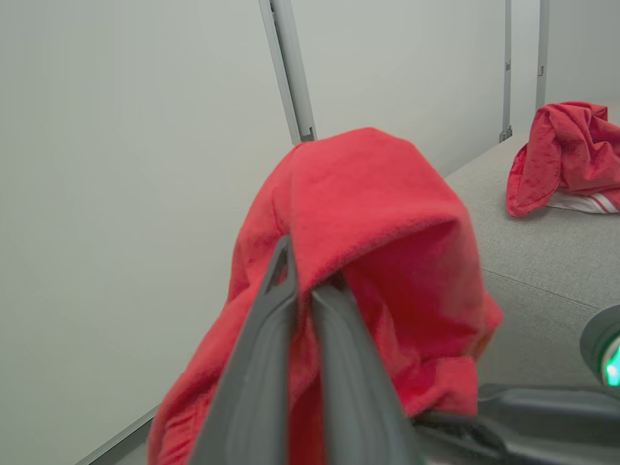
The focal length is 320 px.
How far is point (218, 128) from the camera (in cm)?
63.0
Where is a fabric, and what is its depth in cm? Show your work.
Position in the image: (569, 175)
Edge pixels: (574, 101), (579, 210)
Apparent size = sqrt((579 - 574)^2 + (210 - 101)^2) = 109 px
Physical size: about 14.8 cm
Distance from the camera = focal length * physical size / apparent size = 320 * 14.8 / 109 = 43.4 cm
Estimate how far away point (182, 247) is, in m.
0.633
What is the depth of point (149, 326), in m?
0.624
